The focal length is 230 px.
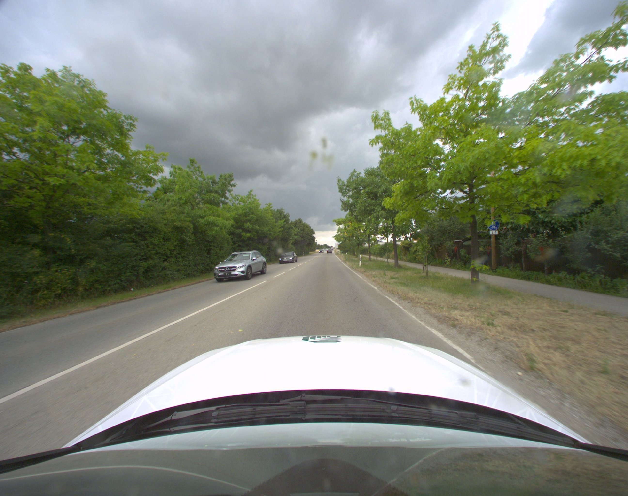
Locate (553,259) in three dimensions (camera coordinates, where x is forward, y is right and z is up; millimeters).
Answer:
(10094, 10115, -522)

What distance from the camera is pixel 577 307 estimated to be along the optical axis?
549 cm

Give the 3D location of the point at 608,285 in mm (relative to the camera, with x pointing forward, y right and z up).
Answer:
(7878, 9728, -1299)

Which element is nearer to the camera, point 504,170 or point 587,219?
point 504,170

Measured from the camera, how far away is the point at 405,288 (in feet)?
24.8

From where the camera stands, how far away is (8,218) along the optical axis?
7846 millimetres

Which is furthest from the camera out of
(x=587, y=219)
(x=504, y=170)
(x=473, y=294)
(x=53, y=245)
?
(x=587, y=219)

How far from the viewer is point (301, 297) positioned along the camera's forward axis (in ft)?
24.0

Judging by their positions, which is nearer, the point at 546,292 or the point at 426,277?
the point at 546,292

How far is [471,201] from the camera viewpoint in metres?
7.46

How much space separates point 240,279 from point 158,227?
5.31 metres

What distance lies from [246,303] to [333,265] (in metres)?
15.3

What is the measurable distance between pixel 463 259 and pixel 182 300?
16.8 metres

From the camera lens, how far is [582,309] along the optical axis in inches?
211

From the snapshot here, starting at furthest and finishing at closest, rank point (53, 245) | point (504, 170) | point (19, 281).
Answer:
point (53, 245) > point (19, 281) > point (504, 170)

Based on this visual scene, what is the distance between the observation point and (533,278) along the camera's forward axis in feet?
34.8

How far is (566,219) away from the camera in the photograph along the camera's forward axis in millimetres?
11141

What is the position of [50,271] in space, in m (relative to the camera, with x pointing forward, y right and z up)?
(7.98, -9.11, -0.83)

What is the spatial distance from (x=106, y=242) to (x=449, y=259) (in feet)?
68.6

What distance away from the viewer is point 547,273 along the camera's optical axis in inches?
414

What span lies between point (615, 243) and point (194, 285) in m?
16.2

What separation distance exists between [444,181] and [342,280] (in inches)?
258

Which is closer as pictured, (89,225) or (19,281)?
(19,281)
